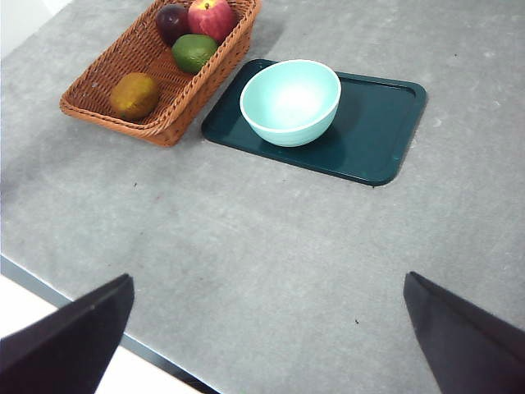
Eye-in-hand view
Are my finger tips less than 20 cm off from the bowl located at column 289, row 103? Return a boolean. false
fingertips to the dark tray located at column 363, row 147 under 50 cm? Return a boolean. true
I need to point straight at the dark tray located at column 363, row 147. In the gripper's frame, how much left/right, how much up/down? right: 11.3 cm, then down: 3.4 cm
